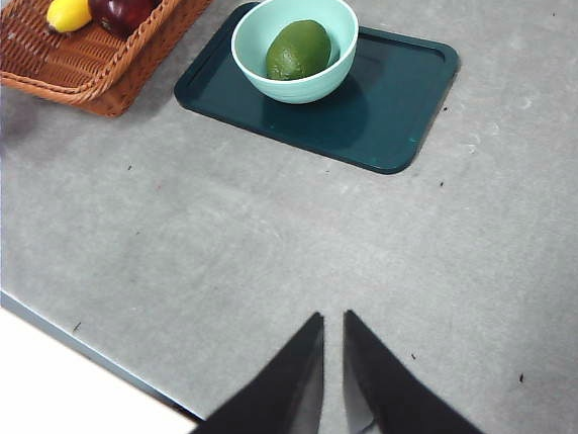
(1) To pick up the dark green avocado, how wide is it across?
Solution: about 5.8 cm
